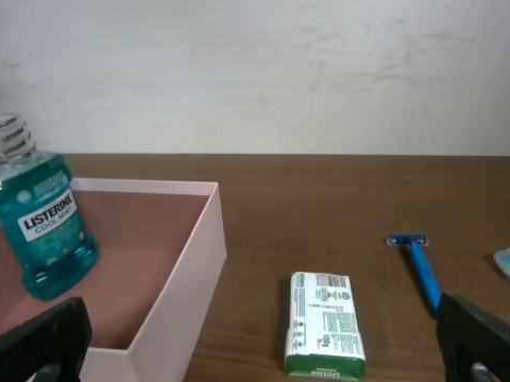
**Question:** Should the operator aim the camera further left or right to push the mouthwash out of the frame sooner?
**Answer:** right

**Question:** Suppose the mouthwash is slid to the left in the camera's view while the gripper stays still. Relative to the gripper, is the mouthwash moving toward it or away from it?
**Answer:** away from it

